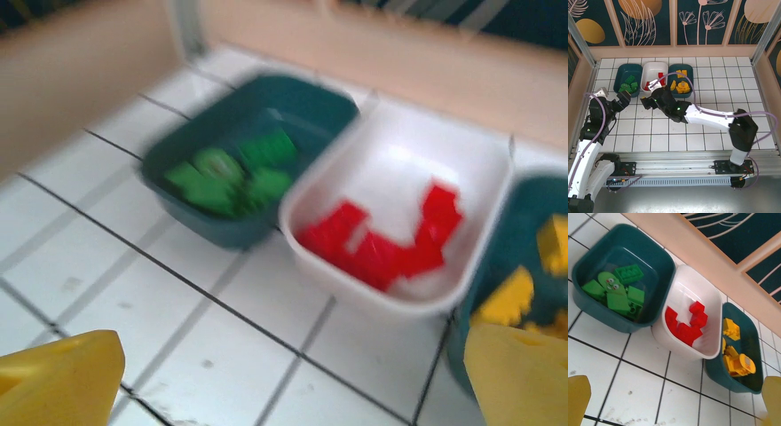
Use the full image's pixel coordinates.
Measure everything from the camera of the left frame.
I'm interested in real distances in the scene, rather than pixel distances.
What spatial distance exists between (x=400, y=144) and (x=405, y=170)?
0.033 meters

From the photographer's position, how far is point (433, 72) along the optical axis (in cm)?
47.2

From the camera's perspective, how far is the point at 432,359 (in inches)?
11.63

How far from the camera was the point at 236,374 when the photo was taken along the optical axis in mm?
290

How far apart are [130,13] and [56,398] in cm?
62.5

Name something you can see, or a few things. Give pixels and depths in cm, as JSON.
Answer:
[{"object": "white tub", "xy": [399, 160], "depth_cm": 43.7}]

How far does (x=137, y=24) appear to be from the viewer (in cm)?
56.3

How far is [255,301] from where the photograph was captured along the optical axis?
0.330 meters

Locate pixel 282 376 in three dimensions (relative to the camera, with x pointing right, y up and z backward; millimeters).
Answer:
(-1, -132, -289)

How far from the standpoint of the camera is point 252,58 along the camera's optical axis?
1.989 ft

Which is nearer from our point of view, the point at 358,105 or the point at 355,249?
the point at 355,249

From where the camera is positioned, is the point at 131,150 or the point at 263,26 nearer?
the point at 131,150

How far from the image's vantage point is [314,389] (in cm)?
28.2

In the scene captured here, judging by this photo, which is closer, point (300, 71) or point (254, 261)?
point (254, 261)

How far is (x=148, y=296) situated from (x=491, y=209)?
1.075 ft

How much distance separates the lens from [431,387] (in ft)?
0.924

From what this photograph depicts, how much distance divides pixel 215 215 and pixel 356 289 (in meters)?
0.159

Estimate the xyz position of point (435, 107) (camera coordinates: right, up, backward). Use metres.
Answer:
(0.219, 0.159, -0.504)
